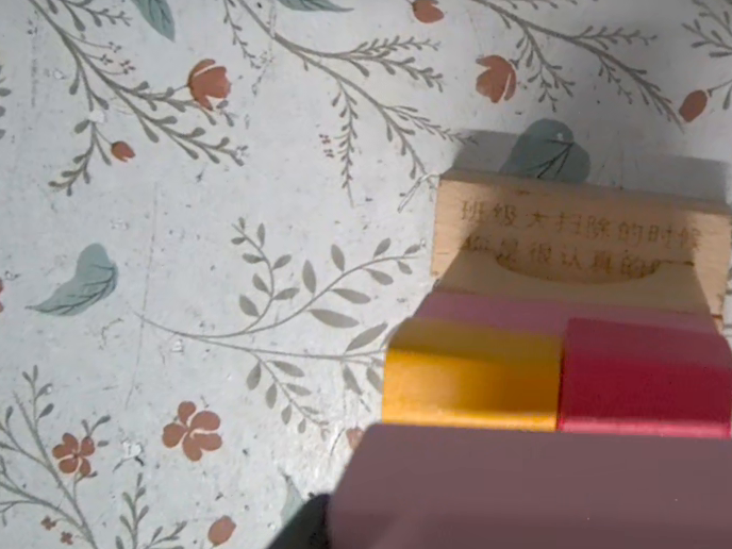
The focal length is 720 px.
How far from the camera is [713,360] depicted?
0.116 m

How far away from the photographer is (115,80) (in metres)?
0.217

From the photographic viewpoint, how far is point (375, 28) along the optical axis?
0.190m

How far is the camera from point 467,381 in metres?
0.128

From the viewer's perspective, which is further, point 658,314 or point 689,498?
point 658,314

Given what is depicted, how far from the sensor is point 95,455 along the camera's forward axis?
0.828ft

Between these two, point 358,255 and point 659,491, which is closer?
point 659,491

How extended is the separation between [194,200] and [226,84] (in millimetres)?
32

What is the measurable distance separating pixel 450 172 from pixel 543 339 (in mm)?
67

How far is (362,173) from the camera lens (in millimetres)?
202

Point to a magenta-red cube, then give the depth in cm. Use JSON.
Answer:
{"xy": [648, 380], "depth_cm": 11.8}

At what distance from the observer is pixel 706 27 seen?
16.1 cm

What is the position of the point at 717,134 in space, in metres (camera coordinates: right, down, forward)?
(0.089, -0.032, 0.168)

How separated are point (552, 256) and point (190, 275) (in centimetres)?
10.3

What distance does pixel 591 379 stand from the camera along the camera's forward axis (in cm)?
12.2

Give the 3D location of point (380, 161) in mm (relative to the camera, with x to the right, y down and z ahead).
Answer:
(4, -29, 200)

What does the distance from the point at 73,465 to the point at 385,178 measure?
0.405 feet

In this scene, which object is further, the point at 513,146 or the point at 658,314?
the point at 513,146

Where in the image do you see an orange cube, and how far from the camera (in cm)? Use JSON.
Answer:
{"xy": [472, 380], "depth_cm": 12.8}
